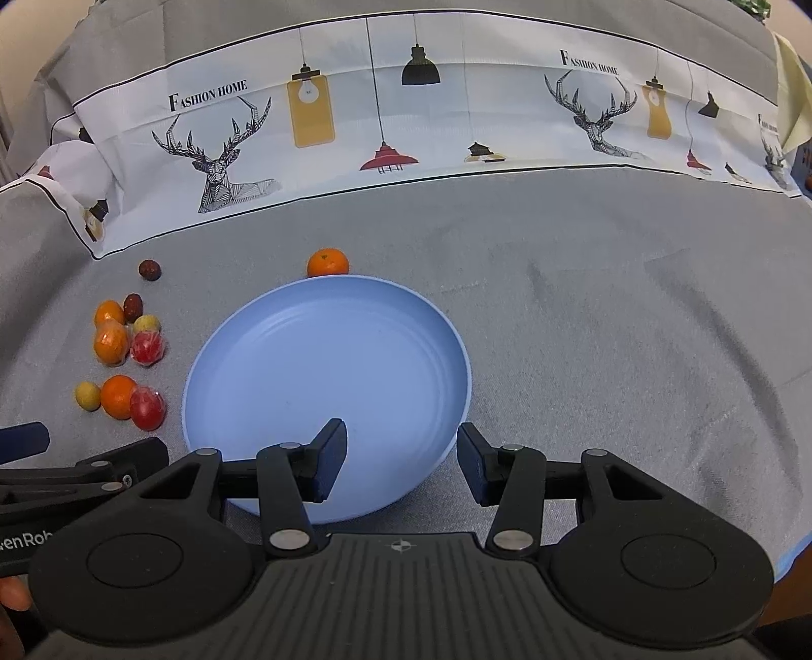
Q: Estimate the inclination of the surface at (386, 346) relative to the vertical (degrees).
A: ~86°
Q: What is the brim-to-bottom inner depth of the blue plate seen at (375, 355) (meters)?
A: ~0.02 m
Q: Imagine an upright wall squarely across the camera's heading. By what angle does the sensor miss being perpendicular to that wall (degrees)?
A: ~41°
